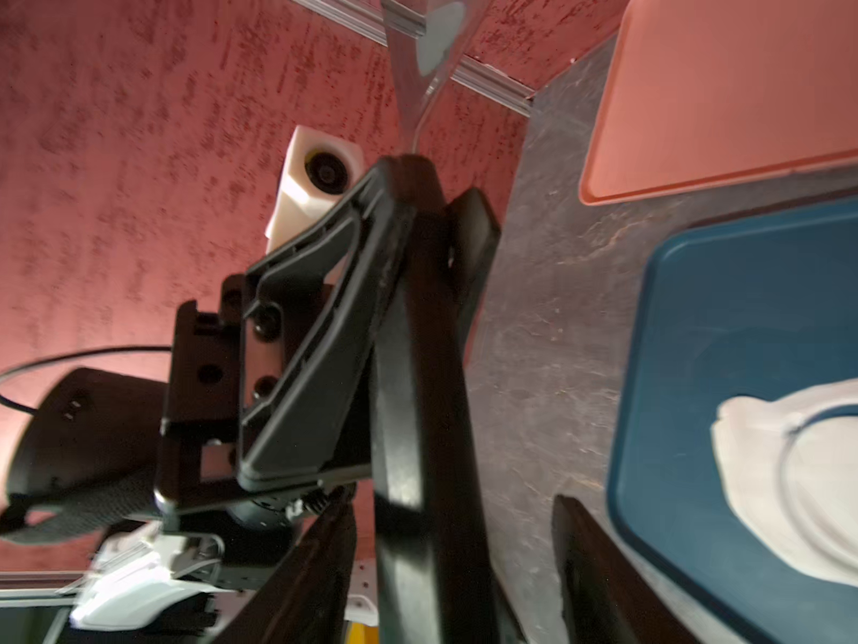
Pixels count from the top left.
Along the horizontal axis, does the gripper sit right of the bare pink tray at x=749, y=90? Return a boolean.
False
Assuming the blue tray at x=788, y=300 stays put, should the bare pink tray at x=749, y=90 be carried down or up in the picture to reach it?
down
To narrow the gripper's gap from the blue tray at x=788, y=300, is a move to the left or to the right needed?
right
